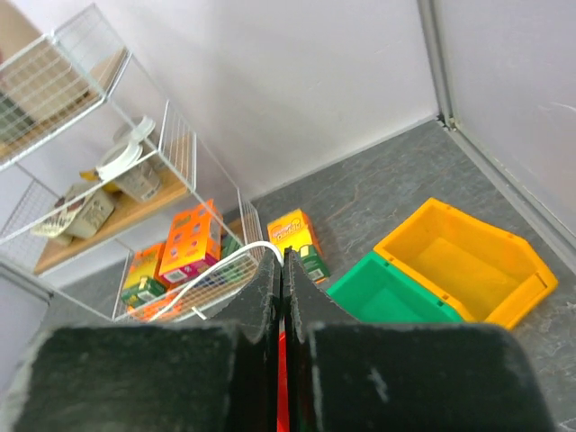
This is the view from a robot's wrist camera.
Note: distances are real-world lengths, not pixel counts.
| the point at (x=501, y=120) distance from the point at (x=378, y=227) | 26.3cm |
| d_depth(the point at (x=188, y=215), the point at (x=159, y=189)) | 16.6cm |
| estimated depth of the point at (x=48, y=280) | 100.7cm |
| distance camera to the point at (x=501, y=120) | 56.6cm |
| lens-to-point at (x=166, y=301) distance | 66.1cm |
